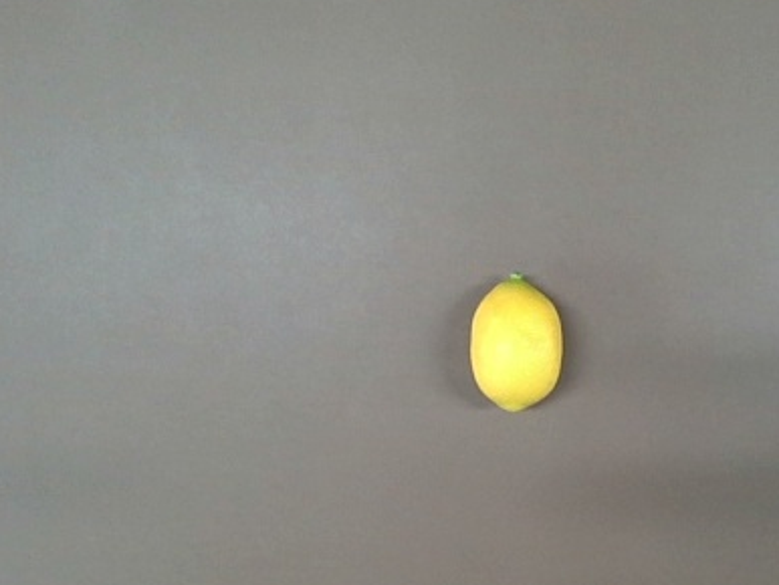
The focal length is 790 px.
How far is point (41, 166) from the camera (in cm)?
54.8
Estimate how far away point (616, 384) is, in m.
0.573
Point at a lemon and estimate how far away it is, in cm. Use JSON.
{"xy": [517, 333], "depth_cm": 51.0}
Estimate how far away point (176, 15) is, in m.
0.536
